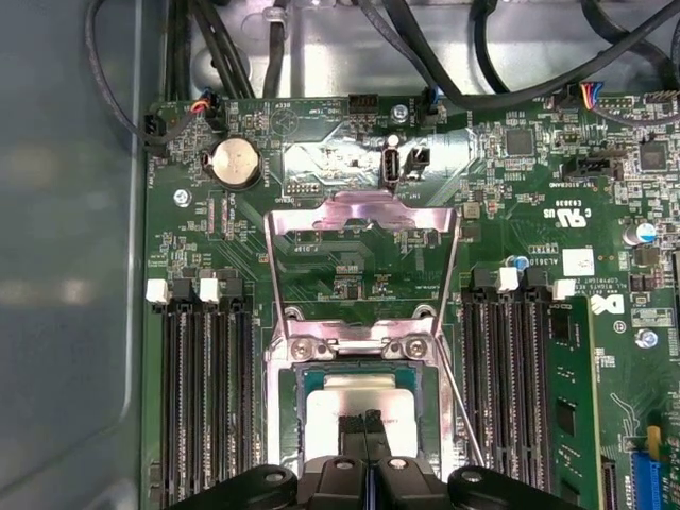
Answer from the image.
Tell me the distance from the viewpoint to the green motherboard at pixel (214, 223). About 180 millimetres from the camera.
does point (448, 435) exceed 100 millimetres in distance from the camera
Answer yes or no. Yes
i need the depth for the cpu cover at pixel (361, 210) The cpu cover at pixel (361, 210) sits about 177 millimetres away.
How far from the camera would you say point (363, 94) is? Its depth is about 199 millimetres.
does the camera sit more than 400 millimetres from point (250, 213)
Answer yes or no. No
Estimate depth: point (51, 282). Around 125 millimetres.
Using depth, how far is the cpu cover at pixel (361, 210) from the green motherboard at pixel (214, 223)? Just about 63 millimetres.
